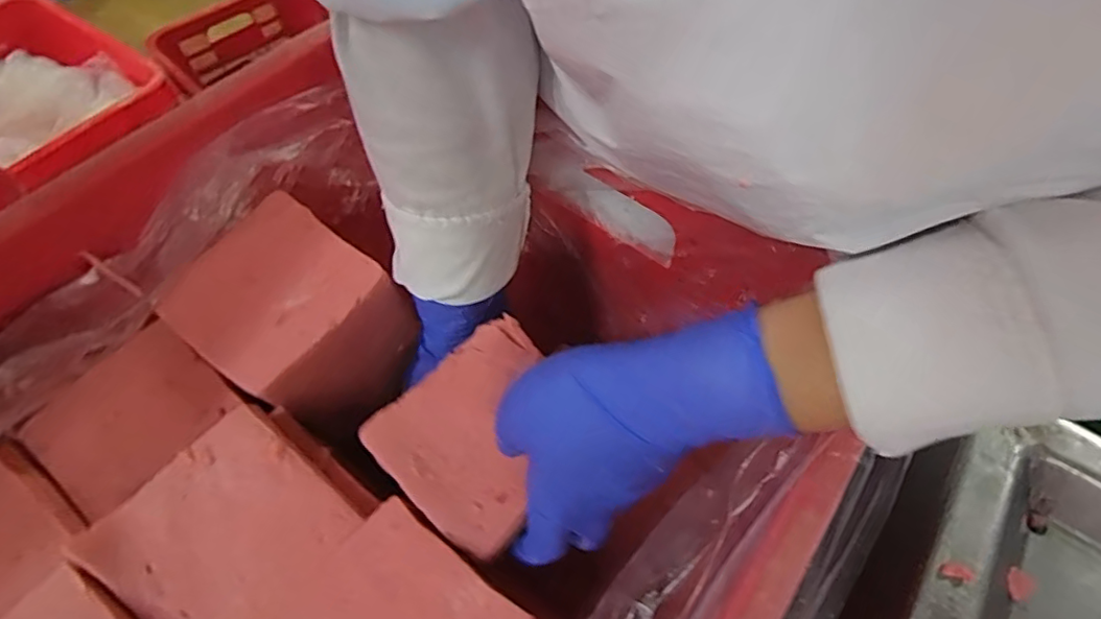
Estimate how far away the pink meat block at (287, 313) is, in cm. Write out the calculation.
Edge pixels: (211, 246), (394, 397)
True size ≈ 14.2 cm
Size in the image = sqrt((394 - 211)^2 + (397 - 246)^2) = 237 px
Focal length ≈ 590 px
Distance = focal length * true size / size in the image = 590 * 14.2 / 237 = 35.4 cm
